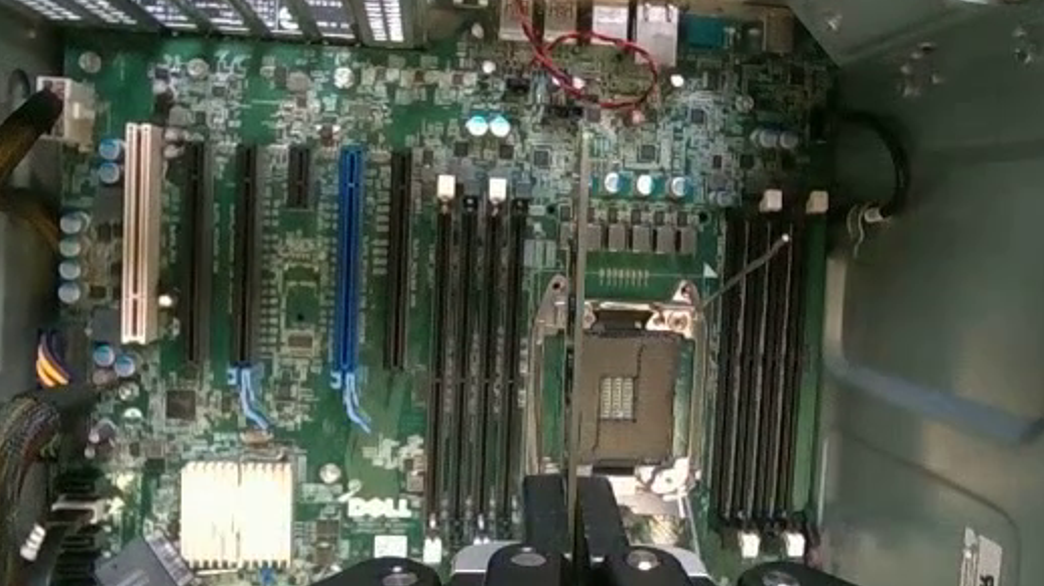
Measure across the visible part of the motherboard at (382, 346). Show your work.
Actual size ≈ 31.4 cm
Endpoints: (68, 354), (815, 336)
Apparent size = sqrt((815 - 68)^2 + (354 - 336)^2) = 747 px
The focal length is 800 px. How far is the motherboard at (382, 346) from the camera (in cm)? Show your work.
Depth = focal length * actual size / apparent size = 800 * 31.4 / 747 = 33.6 cm
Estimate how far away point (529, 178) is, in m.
0.337
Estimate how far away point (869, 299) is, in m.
0.324
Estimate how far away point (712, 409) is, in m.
0.352
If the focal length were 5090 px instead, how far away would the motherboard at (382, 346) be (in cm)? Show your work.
Depth = focal length * actual size / apparent size = 5090 * 31.4 / 747 = 214.0 cm
